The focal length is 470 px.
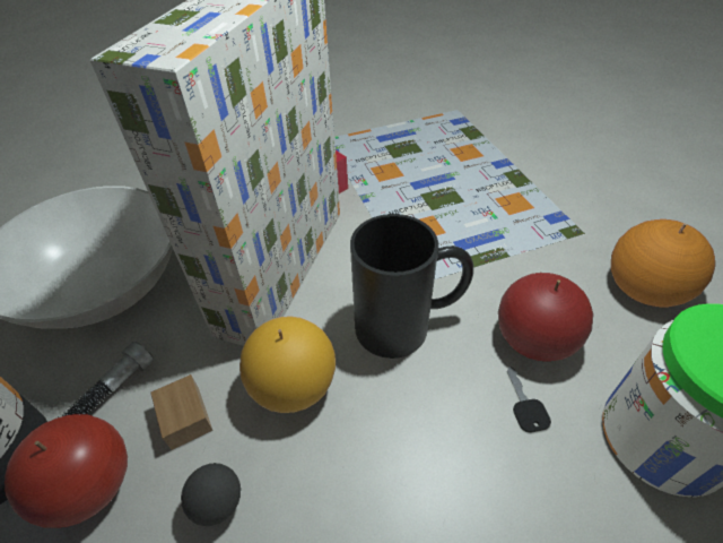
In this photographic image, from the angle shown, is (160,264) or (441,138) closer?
(160,264)

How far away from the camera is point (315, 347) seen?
358 mm

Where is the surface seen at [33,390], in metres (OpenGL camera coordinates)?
(-0.284, -0.103, -0.409)

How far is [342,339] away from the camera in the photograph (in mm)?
437

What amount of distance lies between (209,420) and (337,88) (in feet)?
1.892

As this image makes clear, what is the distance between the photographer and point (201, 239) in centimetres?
33.7

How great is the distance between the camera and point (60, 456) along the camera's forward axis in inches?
11.92

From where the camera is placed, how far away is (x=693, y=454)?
0.295m

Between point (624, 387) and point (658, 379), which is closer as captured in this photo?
point (658, 379)

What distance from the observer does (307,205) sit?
45.3 cm

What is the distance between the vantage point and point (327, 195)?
499mm

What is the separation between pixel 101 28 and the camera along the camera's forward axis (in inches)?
38.44

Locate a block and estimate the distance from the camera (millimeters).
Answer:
(181, 412), 367 millimeters

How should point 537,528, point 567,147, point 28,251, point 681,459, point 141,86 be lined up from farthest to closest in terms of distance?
point 567,147 → point 28,251 → point 537,528 → point 681,459 → point 141,86

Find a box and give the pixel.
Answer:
[233, 147]

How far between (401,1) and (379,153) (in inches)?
23.34

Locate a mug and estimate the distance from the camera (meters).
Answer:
(403,294), 0.358 meters

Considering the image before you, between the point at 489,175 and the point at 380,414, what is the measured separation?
0.354m

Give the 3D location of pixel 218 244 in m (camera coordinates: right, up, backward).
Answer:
(-0.101, 0.019, -0.335)

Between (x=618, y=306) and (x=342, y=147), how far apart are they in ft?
1.295
